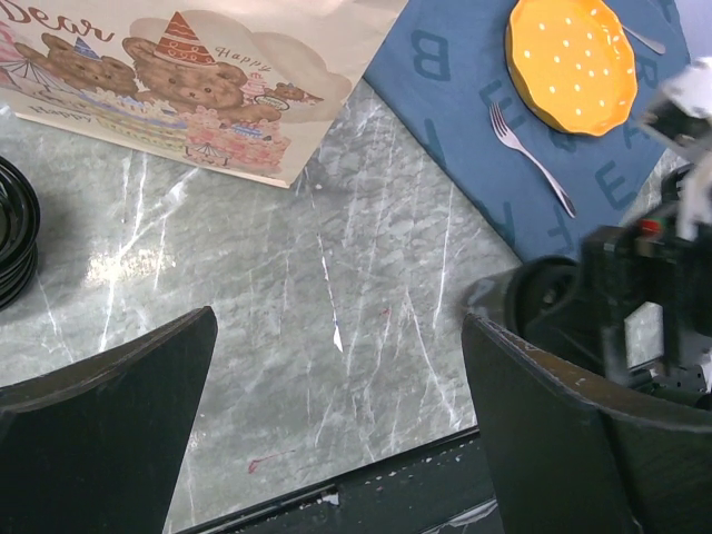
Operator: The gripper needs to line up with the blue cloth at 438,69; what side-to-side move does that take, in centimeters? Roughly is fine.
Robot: Best guess: 9 cm right.
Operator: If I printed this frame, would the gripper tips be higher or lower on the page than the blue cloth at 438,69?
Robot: The gripper tips are lower in the frame.
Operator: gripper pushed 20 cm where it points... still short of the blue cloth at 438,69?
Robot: yes
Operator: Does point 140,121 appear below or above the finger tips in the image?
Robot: Point 140,121 appears above the finger tips in the image.
